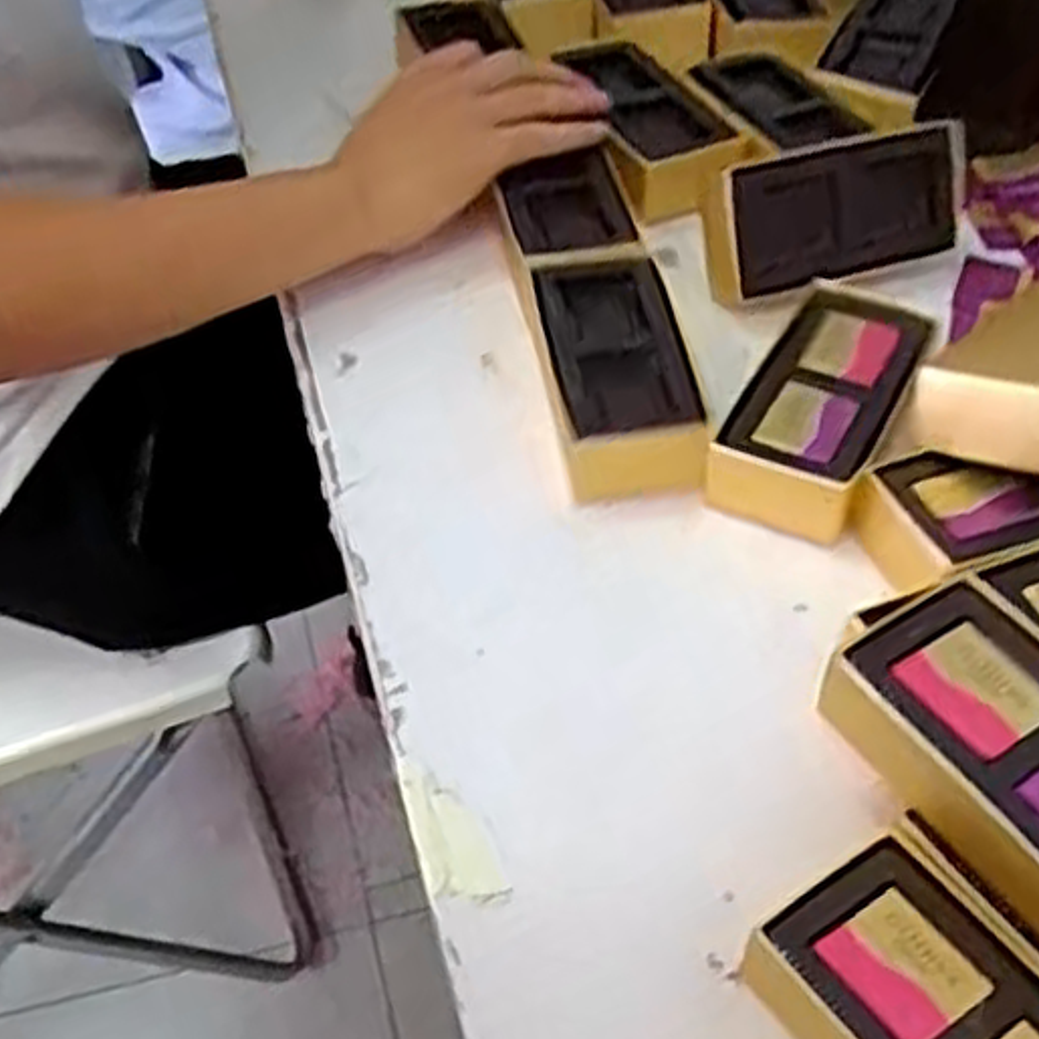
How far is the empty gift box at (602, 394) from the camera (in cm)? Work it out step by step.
Endpoints: (588, 260), (650, 497)
Actual size ~ 9.7 cm
Apparent size = sqrt((650 - 588)**2 + (497 - 260)**2) = 245 px
Focal length ~ 1270 px
Depth = focal length * actual size / apparent size = 1270 * 9.7 / 245 = 50.3 cm
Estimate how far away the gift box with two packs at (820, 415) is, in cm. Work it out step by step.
Endpoints: (866, 298), (759, 525)
Actual size ~ 9.7 cm
Apparent size = sqrt((866 - 759)**2 + (525 - 298)**2) = 251 px
Depth = focal length * actual size / apparent size = 1270 * 9.7 / 251 = 49.1 cm
